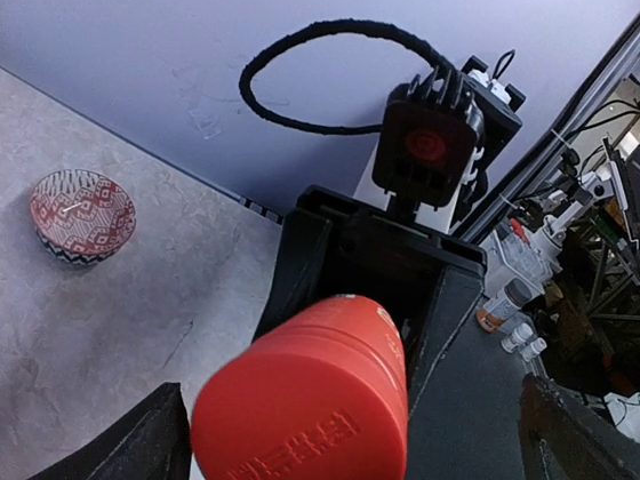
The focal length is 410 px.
- side-to-side offset of the patterned bowl at 85,217 from fingertips
A) 11.6 inches to the left
B) 11.6 inches to the right
- A) 11.6 inches to the left
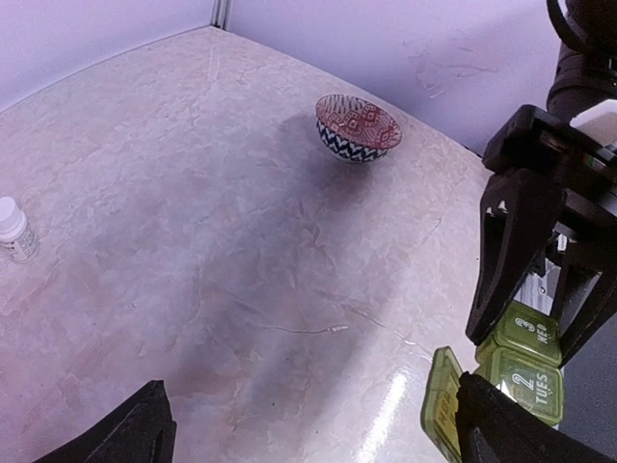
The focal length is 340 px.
- side-to-side offset of the small bottle at 17,238 from fingertips
A) 9.8 inches to the right
B) 9.8 inches to the left
- B) 9.8 inches to the left
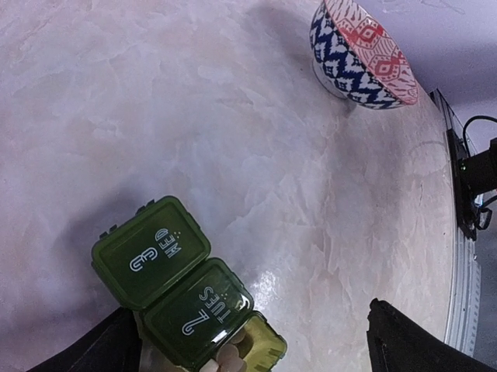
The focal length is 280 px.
- side-to-side offset of the patterned bowl at 359,63 from fingertips
A) 2.8 inches to the left
B) 2.8 inches to the right
- B) 2.8 inches to the right
